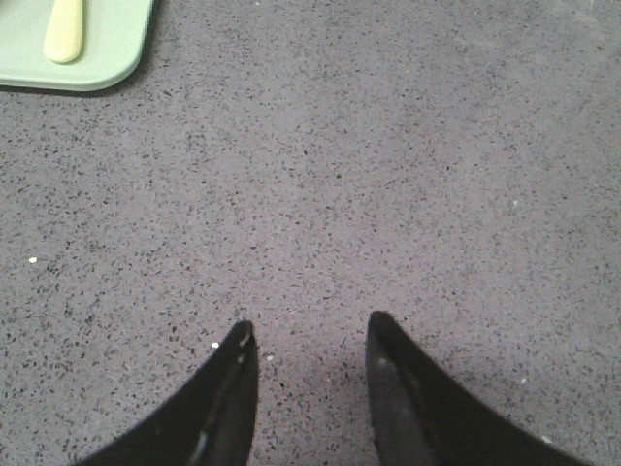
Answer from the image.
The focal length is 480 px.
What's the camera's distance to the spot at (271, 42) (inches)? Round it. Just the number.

14

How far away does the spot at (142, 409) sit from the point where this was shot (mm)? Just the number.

221

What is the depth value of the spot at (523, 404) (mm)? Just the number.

241

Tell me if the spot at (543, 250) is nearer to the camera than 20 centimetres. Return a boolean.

false

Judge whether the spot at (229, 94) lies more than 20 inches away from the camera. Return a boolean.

false

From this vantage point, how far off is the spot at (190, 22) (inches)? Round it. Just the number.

14

